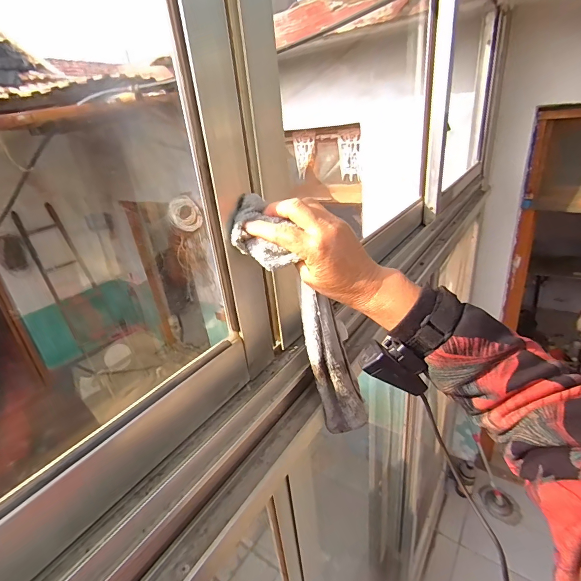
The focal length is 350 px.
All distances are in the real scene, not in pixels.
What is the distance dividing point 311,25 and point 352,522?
8.128 ft

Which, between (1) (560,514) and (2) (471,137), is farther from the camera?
(2) (471,137)

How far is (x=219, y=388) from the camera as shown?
39.8cm

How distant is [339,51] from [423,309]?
5.184 ft

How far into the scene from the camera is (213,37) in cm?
30.8

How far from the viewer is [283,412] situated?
451 millimetres

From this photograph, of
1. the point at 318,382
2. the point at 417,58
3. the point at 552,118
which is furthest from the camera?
the point at 552,118

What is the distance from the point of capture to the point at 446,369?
1.106 ft

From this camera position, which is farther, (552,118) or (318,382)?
(552,118)

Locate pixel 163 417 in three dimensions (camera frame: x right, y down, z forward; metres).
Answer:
(-0.128, 0.127, 0.356)

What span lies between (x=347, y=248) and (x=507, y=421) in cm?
21.5

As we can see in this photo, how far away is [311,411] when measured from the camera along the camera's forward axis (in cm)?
46.4

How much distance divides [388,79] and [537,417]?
1586 millimetres

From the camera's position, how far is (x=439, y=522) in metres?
2.013

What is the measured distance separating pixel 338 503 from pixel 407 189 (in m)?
1.791

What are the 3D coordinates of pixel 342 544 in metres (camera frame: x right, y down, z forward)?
(0.289, 1.399, 1.949)

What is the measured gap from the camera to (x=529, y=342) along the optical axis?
1.080 ft

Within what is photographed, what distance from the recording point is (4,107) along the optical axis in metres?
1.533

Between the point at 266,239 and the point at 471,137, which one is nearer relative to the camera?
the point at 266,239

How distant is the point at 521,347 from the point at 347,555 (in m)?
2.115

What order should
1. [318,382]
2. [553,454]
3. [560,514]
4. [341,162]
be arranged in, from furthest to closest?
[341,162]
[318,382]
[553,454]
[560,514]

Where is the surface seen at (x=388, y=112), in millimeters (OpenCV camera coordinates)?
(443, -803, 1587)

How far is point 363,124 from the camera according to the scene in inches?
68.30
